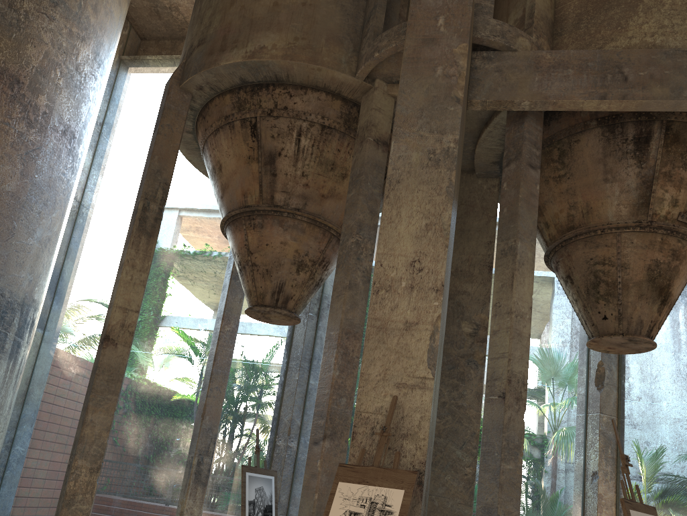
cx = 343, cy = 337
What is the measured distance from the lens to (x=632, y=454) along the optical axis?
44.2 meters

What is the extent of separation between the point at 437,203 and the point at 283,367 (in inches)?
1291

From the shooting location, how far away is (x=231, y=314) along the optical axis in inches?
404

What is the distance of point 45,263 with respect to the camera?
31.9 ft

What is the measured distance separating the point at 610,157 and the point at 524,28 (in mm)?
2101

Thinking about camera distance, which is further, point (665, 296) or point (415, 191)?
point (665, 296)

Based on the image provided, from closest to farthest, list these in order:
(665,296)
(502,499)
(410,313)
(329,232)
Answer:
(410,313), (502,499), (665,296), (329,232)

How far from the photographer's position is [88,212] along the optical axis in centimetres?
3610

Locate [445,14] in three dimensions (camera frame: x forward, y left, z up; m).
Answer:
(5.86, -1.02, 3.21)

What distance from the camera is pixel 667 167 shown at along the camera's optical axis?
689 cm

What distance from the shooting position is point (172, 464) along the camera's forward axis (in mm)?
39735

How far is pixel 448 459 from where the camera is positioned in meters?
8.31

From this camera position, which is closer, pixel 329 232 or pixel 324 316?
pixel 329 232

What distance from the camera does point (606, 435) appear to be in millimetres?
9675

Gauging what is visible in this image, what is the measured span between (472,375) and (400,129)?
3927 mm

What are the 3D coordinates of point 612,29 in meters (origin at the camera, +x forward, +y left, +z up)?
(6.68, -3.05, 3.48)

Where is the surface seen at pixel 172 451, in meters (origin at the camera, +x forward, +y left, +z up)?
(39.63, 11.52, -7.65)

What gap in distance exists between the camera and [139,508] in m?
34.9

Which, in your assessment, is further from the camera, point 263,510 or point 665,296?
point 263,510

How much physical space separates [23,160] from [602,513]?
34.2 feet

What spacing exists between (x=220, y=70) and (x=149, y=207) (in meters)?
2.00

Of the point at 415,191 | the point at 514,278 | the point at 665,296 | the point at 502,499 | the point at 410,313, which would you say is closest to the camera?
the point at 410,313

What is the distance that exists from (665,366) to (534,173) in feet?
149
